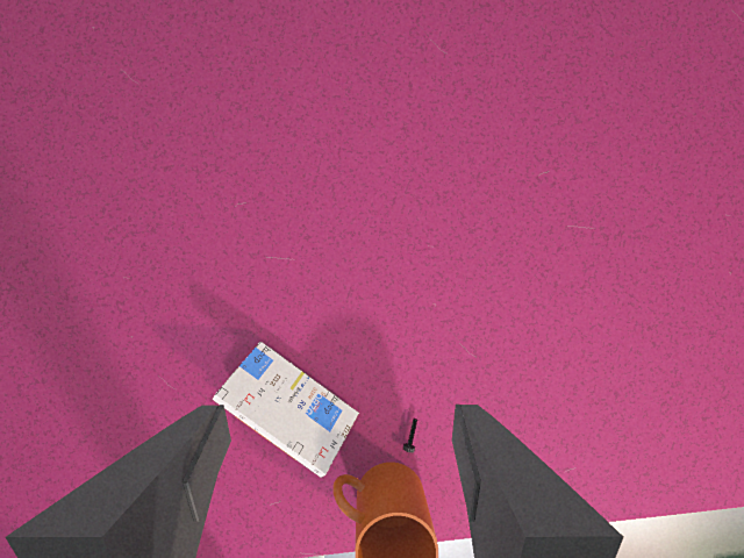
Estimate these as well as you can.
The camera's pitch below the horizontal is 88°.
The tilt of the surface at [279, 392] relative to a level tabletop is 43°.
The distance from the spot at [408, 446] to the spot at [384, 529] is 0.104 m.
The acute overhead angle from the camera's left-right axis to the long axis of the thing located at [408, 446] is 78°.
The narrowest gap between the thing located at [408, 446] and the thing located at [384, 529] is 0.021 m.
